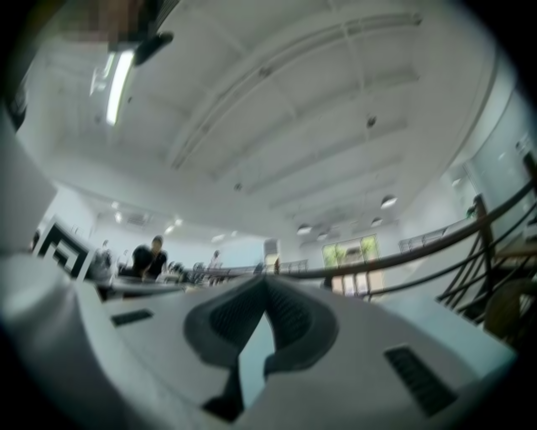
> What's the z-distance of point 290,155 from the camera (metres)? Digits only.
3.36
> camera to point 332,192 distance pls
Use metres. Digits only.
4.83
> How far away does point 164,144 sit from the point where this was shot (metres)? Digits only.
2.17
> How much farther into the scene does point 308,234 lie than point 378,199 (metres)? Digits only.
2.63
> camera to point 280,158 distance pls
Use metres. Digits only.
3.45
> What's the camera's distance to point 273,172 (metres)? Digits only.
4.02
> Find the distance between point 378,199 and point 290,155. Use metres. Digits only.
5.04
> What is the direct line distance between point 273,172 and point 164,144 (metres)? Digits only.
3.11
